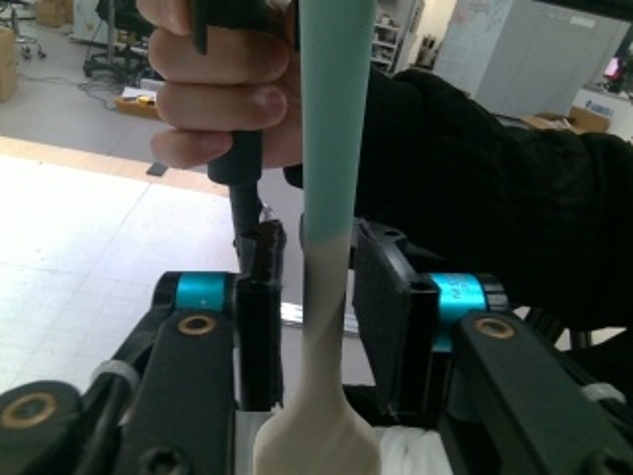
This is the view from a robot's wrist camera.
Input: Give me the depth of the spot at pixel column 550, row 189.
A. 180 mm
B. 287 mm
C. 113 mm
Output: B. 287 mm
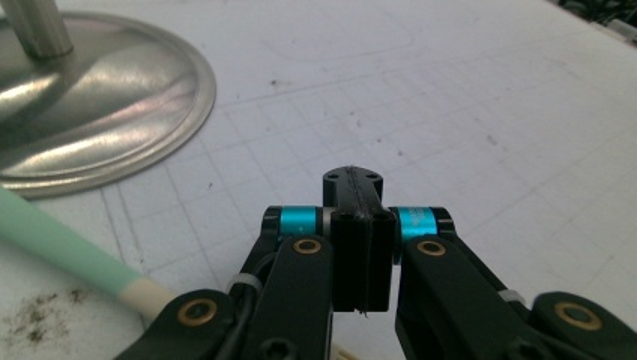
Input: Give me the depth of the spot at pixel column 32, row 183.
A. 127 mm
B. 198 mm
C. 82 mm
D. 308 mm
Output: A. 127 mm
